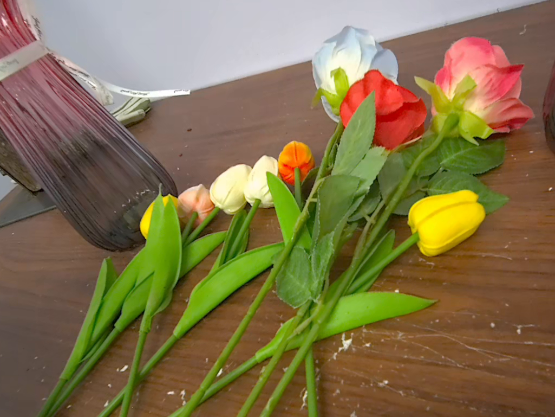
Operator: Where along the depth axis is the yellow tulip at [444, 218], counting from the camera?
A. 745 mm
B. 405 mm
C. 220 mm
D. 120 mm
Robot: C
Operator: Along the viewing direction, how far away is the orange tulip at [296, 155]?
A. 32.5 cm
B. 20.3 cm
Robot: A
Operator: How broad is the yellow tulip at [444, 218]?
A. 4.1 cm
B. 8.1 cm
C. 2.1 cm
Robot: A
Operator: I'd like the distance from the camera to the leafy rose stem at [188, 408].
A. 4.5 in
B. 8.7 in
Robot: B
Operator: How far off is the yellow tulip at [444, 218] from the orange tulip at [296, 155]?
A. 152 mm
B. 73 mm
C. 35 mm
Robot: A
